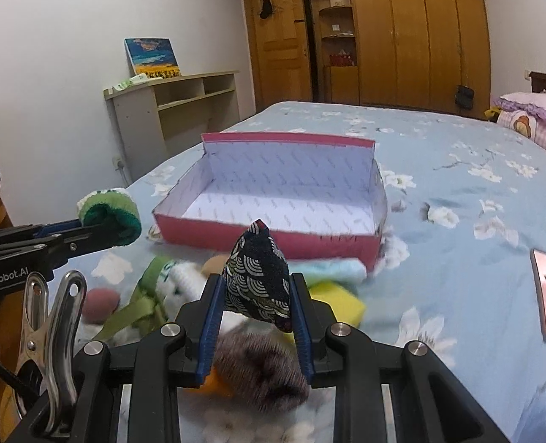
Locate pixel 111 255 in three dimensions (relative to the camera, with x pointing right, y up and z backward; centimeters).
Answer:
(-22.5, -4.9, -31.2)

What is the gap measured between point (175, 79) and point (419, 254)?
5.157 ft

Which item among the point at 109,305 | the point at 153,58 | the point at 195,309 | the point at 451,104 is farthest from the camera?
the point at 451,104

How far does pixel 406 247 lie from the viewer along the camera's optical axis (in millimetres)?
284

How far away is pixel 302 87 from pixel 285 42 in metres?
0.655

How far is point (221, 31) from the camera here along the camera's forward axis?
231.4cm

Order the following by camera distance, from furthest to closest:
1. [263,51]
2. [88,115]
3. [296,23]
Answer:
[263,51] > [296,23] > [88,115]

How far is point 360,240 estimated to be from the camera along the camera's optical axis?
0.248m

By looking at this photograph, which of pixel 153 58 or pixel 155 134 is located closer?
pixel 155 134

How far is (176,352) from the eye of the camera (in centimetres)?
6.9

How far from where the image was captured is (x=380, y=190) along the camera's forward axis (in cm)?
31.1

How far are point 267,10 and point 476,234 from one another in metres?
3.543

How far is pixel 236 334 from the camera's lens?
0.188 m

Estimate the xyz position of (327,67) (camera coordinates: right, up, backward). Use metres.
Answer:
(0.682, 1.835, -2.674)

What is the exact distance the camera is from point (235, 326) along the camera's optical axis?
19.6 cm

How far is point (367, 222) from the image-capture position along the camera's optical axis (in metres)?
0.330

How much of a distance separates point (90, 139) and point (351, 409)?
1703 mm

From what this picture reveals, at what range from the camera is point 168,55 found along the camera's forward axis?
163.2cm

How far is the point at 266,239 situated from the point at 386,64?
115.47 inches

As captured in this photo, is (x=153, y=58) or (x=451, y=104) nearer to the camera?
(x=153, y=58)

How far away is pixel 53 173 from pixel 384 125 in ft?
5.333

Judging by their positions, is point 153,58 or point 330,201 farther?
point 153,58

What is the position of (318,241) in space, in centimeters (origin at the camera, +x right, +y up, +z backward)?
(4.6, -2.0, -25.7)
